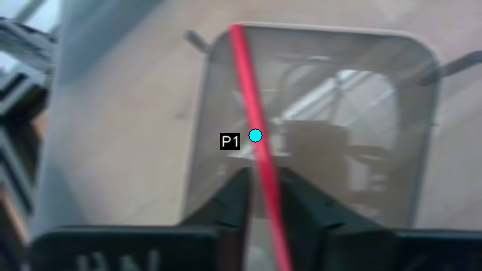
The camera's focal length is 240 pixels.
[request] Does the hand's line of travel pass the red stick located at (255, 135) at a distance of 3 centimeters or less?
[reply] Yes
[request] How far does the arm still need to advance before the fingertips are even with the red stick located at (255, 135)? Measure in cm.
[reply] Roughly 2.0 centimeters
